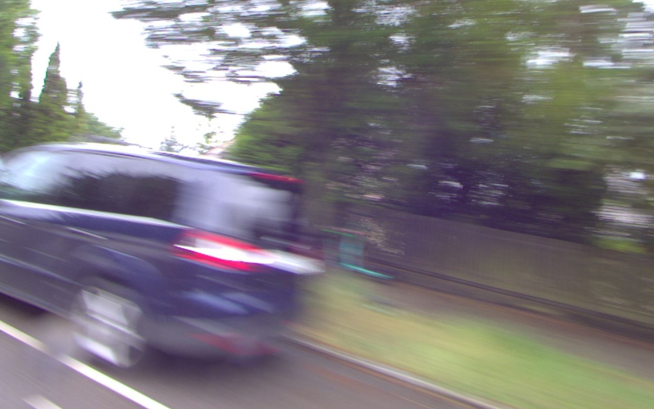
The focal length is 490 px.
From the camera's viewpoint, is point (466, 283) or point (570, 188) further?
point (466, 283)

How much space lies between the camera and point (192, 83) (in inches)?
287

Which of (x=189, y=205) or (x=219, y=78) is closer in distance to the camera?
(x=189, y=205)

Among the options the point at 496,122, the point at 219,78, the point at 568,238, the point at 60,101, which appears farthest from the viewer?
the point at 60,101

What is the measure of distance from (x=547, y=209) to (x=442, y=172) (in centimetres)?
230

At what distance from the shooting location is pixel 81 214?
13.3 ft

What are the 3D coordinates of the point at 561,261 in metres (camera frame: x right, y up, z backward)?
(4.02, -0.93, -8.18)

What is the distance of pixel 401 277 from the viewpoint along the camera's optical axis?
9537mm

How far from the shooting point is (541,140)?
768 centimetres

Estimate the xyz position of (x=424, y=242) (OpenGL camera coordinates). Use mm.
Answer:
(1896, -700, -9365)

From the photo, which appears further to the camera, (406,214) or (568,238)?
(406,214)

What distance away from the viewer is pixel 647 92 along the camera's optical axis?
21.4 feet

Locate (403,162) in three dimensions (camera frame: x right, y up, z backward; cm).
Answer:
(184, 96, -1141)

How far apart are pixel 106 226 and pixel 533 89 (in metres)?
6.65

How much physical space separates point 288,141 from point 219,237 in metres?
8.34

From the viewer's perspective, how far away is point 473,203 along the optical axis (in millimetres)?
9917

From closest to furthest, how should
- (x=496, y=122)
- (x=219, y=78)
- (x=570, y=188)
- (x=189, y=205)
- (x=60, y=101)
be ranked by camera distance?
(x=189, y=205)
(x=219, y=78)
(x=570, y=188)
(x=496, y=122)
(x=60, y=101)

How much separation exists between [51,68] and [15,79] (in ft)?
5.20

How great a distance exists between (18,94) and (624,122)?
1714cm

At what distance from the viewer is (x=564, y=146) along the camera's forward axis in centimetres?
798

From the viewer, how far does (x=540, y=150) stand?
852 centimetres

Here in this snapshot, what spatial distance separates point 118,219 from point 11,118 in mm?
17182

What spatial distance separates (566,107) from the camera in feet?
26.3
